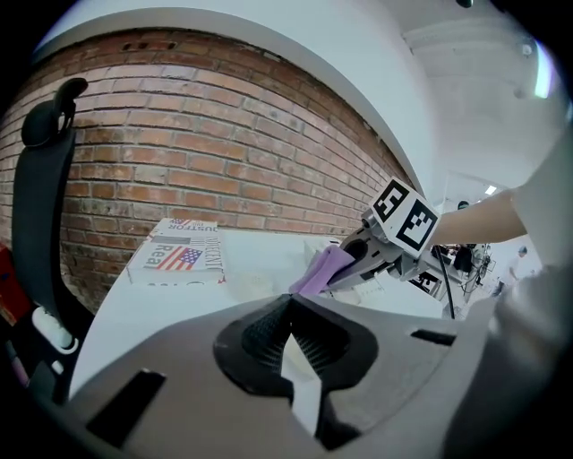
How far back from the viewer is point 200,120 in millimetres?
312

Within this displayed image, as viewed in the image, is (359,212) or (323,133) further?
(359,212)

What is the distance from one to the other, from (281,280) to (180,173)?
1.427 ft

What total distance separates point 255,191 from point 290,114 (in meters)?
0.333

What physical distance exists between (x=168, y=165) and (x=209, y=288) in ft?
1.288

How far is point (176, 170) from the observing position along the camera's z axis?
1.095 ft

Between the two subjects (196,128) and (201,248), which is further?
(196,128)

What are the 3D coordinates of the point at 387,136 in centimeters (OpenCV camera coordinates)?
(59.8, -55.1, 60.9)

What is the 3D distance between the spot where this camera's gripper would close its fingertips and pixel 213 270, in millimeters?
172

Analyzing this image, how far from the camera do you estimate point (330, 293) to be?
0.783 ft

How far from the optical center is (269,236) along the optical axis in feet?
1.734

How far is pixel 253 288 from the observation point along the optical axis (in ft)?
0.647

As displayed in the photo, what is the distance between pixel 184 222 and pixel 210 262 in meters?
0.215

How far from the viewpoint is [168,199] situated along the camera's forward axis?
34.8 cm

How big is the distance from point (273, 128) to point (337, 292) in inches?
21.39

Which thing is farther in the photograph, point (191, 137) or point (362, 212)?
point (362, 212)

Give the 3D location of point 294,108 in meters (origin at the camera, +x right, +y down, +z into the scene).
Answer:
(0.026, -0.470, 0.425)

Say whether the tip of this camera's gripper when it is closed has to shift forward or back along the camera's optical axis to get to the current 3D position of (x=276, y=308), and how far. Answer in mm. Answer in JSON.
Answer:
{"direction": "back", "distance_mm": 27}

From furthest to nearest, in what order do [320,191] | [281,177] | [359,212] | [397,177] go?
[397,177], [359,212], [320,191], [281,177]

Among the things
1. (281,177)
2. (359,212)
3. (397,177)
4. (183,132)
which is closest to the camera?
(183,132)

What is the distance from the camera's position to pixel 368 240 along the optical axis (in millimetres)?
204

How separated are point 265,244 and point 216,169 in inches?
11.70

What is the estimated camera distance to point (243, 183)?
45.1 cm

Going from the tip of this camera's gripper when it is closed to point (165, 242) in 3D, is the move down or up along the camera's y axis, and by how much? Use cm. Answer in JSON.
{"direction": "up", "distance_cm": 2.4}

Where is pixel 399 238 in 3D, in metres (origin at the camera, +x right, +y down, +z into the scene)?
(0.132, 0.011, 0.132)

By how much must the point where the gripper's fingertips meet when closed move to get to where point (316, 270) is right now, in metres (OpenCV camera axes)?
(0.038, 0.014, 0.098)

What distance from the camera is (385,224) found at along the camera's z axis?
0.148 meters
